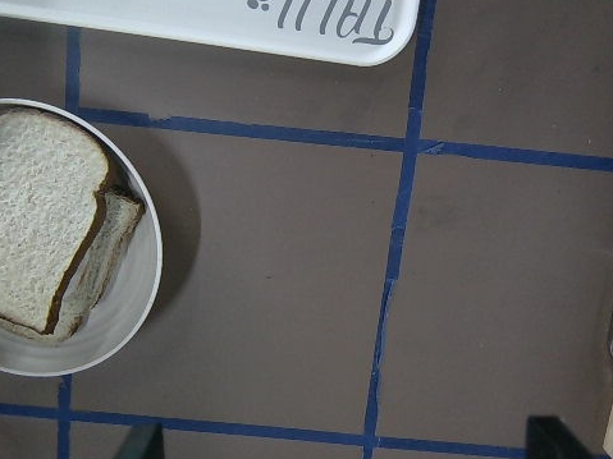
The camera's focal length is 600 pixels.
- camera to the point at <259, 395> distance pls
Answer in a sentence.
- That's 47.2 centimetres.
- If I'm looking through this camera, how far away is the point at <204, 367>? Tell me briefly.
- Looks like 46.6 centimetres.
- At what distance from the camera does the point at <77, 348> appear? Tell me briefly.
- Looks like 44.7 centimetres.
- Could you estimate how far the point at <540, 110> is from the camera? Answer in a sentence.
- That's 42.6 centimetres.
